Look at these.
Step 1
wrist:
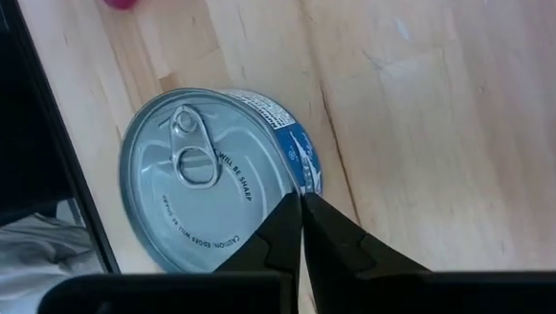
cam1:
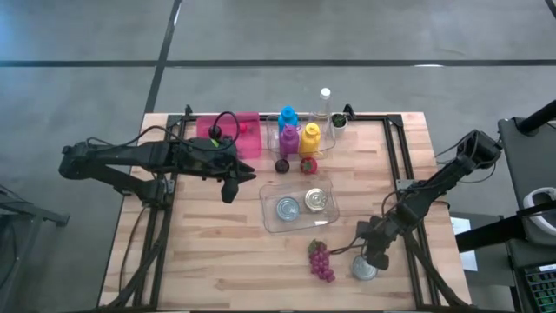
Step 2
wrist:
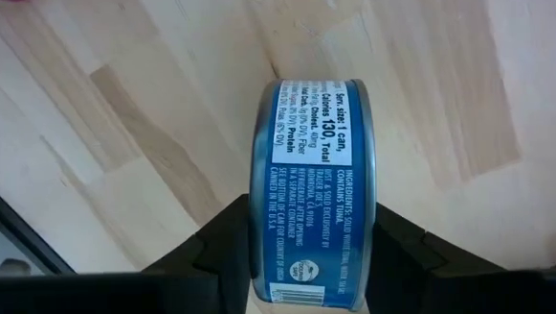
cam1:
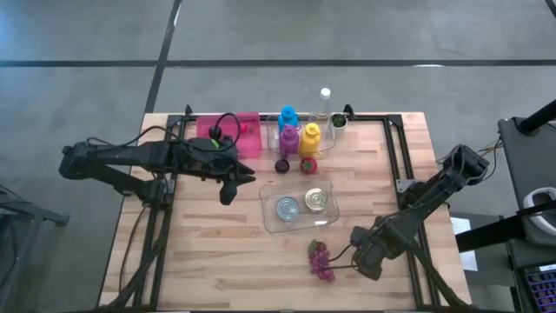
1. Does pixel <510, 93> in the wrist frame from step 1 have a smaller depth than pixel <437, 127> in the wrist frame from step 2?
Yes.
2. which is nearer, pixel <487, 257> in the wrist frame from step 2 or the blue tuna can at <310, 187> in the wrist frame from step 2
blue tuna can at <310, 187> in the wrist frame from step 2
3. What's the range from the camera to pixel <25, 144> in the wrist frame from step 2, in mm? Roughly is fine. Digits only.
169
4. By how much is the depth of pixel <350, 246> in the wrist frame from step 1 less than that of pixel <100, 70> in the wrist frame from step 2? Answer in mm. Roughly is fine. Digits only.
83
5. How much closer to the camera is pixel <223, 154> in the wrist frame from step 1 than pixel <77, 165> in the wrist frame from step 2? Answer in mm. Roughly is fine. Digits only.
58
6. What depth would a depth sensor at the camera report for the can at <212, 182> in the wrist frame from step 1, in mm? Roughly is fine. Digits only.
118
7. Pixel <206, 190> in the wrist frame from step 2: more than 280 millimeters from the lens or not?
No.
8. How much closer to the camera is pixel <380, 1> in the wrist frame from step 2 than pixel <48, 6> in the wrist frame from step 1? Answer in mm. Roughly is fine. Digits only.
33
